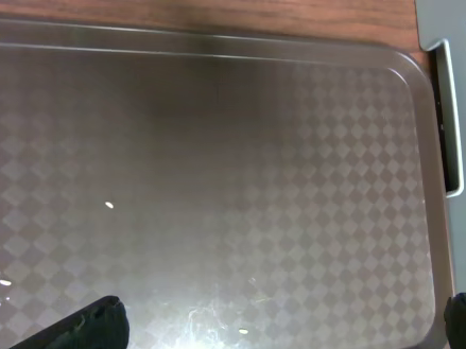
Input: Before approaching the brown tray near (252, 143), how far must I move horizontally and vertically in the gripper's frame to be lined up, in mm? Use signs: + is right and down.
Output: [-27, 20]
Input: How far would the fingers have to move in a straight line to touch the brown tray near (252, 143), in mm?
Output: 212
